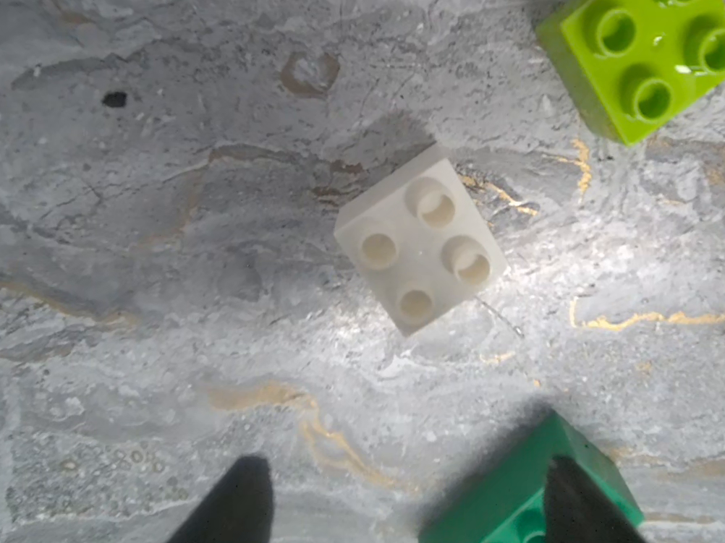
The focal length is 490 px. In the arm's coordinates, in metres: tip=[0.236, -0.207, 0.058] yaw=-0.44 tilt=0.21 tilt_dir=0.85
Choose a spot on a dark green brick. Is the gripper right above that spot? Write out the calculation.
Dark green brick: pixel (496, 539)
Going straight down, the gripper lands at: (400, 347)
Error right in the picture ≈ 0.027 m
Error up in the picture ≈ -0.049 m
Picture right, in the arm's axes = (cos(yaw), sin(yaw)) = (cos(-0.44), sin(-0.44)) = (0.905, -0.426)
Picture up, in the arm's axes = (-sin(yaw), cos(yaw)) = (0.426, 0.905)
Move = error right * picture right + error up * picture up = 0.027 * (0.905, -0.426) + (-0.049) * (0.426, 0.905) = (0.004, -0.056) m
Target = tip + move = (0.236, -0.207) + (0.004, -0.056) = (0.240, -0.263) m
Distance to move = sqrt(0.004^2 + (-0.056)^2) = 0.056 m
Lined up (within 0.02 m)? 0.056 >= 0.02, so no
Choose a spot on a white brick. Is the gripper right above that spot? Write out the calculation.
White brick: pixel (420, 241)
Going straight down, the gripper lands at: (400, 347)
Error right in the picture ≈ 0.004 m
Error up in the picture ≈ 0.038 m
Picture right, in the arm's axes = (cos(yaw), sin(yaw)) = (cos(-0.44), sin(-0.44)) = (0.905, -0.426)
Picture up, in the arm's axes = (-sin(yaw), cos(yaw)) = (0.426, 0.905)
Move = error right * picture right + error up * picture up = 0.004 * (0.905, -0.426) + 0.038 * (0.426, 0.905) = (0.020, 0.033) m
Target = tip + move = (0.236, -0.207) + (0.020, 0.033) = (0.256, -0.174) m
Distance to move = sqrt(0.020^2 + 0.033^2) = 0.039 m
Lined up (within 0.02 m)? 0.039 >= 0.02, so no
